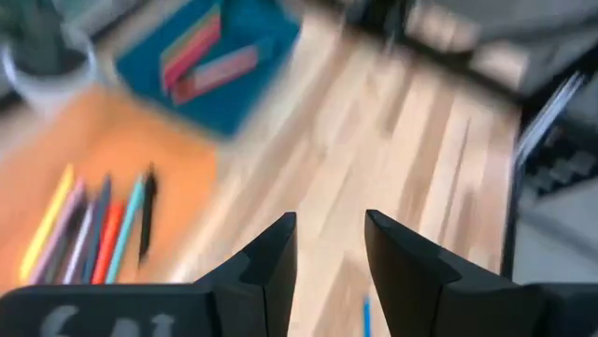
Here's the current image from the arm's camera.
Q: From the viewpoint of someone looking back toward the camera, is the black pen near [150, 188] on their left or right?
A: right
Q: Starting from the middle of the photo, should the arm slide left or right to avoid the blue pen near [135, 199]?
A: right
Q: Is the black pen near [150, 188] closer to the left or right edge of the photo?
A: left
